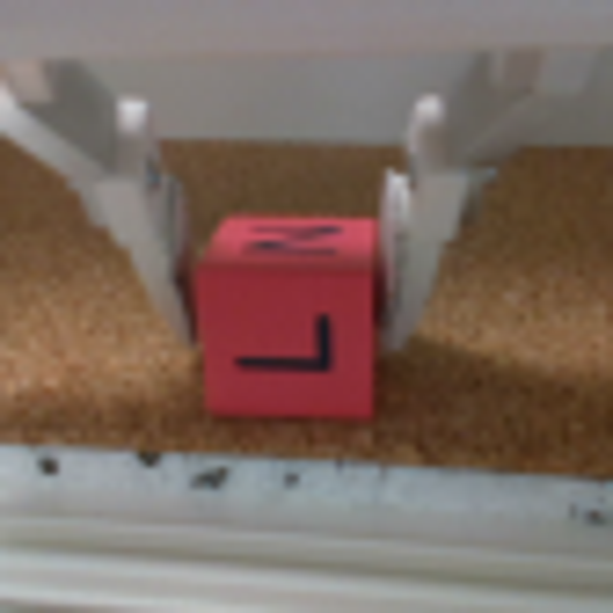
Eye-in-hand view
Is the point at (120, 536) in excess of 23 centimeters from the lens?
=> No.
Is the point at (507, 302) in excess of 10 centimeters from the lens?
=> Yes.
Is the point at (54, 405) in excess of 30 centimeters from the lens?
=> No.
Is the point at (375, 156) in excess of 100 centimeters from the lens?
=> No.
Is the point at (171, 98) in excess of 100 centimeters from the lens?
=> No.
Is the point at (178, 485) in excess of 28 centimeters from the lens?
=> No.
